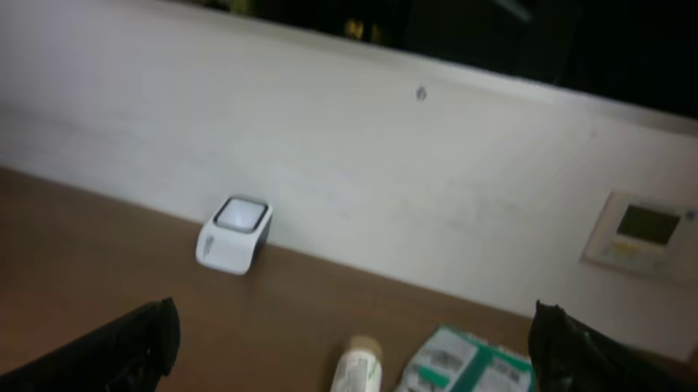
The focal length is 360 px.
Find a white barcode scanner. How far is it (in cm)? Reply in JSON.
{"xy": [233, 233], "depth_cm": 55.2}
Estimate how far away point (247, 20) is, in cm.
59.4
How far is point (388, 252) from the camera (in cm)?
65.8
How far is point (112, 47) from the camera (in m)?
0.642
